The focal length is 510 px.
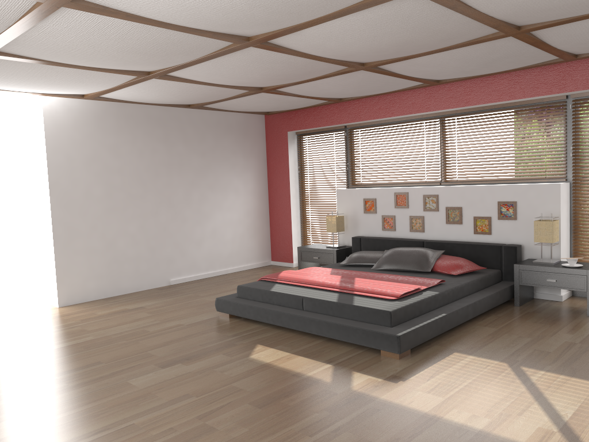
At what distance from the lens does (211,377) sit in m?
3.54

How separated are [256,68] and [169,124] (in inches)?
110

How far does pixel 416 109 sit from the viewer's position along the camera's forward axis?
20.6 ft

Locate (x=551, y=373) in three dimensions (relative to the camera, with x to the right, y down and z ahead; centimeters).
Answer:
(169, 100, 336)

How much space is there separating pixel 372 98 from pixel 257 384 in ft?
14.6

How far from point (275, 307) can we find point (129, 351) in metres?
1.32

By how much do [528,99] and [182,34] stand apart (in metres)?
3.85

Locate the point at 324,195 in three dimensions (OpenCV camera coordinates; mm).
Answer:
(458, -379, 7735)

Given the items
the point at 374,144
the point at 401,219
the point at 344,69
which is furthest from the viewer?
the point at 374,144

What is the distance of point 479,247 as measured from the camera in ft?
18.2

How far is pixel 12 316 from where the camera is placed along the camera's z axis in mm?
5583

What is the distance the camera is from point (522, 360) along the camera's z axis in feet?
11.9

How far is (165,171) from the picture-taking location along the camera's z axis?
688 centimetres

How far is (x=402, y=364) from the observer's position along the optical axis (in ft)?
12.0

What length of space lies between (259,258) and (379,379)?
16.1ft

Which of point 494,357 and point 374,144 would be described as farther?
point 374,144

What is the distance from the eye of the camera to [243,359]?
12.8 ft

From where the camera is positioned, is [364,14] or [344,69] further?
[344,69]

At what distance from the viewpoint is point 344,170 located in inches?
289

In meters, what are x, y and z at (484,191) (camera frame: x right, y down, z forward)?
(2.11, -0.32, 5.66)

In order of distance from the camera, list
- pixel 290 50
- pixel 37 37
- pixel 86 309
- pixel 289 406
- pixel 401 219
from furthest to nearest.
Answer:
pixel 401 219, pixel 86 309, pixel 290 50, pixel 37 37, pixel 289 406

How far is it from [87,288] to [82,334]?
1.51m
